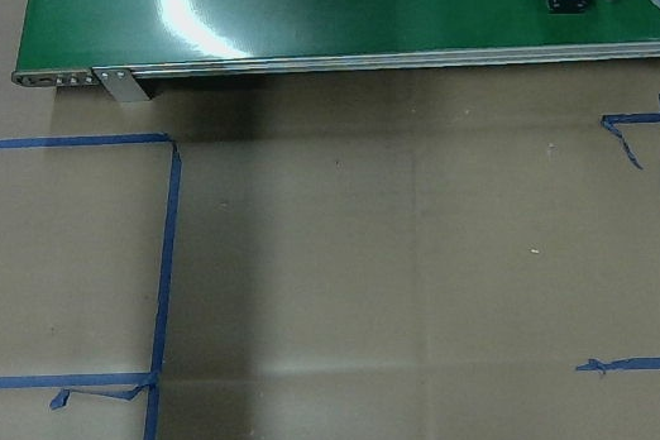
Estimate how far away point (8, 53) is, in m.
0.94
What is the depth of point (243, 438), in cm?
77.3
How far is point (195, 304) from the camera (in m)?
0.82
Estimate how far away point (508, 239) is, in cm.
83.4
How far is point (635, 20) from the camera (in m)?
0.84
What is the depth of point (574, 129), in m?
0.88
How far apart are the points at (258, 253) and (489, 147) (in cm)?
24.7
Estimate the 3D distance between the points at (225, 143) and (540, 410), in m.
0.40
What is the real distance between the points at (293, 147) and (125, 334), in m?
0.23
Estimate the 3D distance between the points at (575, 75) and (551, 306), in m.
0.24
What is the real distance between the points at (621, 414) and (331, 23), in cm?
44.7
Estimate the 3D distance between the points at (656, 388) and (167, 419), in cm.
43.1
